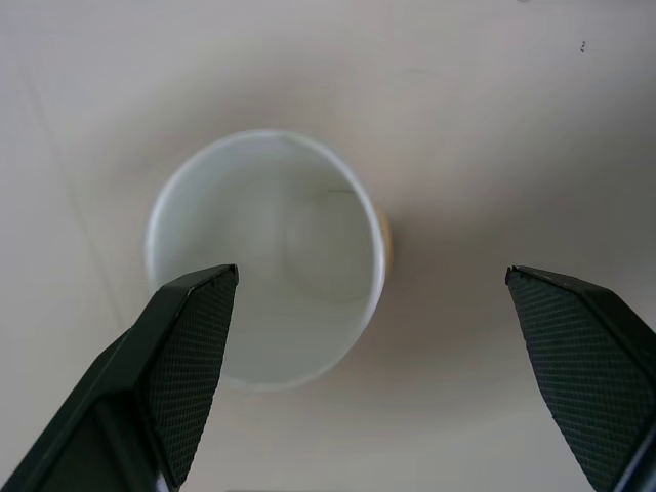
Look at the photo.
### Is distance camera to the surface at 216,297 smaller than 15 cm?
yes

### Determine whether the surface at 618,317 or the surface at 172,237 is closer to the camera. Tell me briefly.
The surface at 618,317, it seems.

### Say how far the surface at 441,34 is from the surface at 604,292. Tell me briefly.
About 14.0 cm, straight-line.

### What's the spatial distance between the surface at 412,70 and the surface at 618,317? Tell me briefly.
About 14.2 cm apart.

### Guess how far the surface at 625,396 is from the lens. Tell me briefly.
Roughly 6.3 cm from the viewpoint.

### Check whether the distance from the camera to the surface at 441,34 exceeds 9 cm.
yes

### Under 23 cm from the camera, the surface at 412,70?
yes

